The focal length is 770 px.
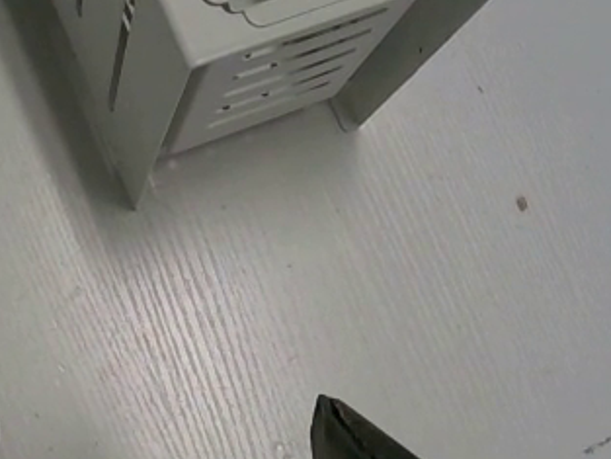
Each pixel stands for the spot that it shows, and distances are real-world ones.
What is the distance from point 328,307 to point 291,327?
0.018m

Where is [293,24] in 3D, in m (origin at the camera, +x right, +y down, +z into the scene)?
(-0.004, -0.052, 0.205)

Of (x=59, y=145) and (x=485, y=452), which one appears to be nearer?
(x=59, y=145)

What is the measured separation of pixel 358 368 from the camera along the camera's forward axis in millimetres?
324

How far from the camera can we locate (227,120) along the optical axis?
0.289m

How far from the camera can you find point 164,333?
0.302 meters

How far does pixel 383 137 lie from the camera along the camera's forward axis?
354 millimetres

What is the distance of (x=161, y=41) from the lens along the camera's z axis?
20.7 cm

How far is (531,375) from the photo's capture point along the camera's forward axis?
0.347 m

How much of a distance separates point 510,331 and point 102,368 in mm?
179

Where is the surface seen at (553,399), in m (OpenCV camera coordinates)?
(0.108, 0.075, 0.348)

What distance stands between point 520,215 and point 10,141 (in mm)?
225

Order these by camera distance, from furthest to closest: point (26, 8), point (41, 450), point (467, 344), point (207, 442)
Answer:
1. point (467, 344)
2. point (26, 8)
3. point (207, 442)
4. point (41, 450)

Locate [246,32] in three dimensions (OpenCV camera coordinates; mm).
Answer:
(-15, -49, 200)

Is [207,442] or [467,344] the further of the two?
[467,344]

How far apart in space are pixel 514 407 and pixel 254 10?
0.218m

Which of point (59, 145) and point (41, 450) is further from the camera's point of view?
point (59, 145)

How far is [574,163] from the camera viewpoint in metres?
0.381

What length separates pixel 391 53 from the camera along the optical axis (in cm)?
30.2

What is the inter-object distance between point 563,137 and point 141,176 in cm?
20.6

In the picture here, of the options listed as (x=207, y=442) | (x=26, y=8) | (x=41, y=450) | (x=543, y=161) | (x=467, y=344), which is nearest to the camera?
(x=41, y=450)

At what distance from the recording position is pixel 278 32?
0.203 meters

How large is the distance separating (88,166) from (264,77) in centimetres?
9.6
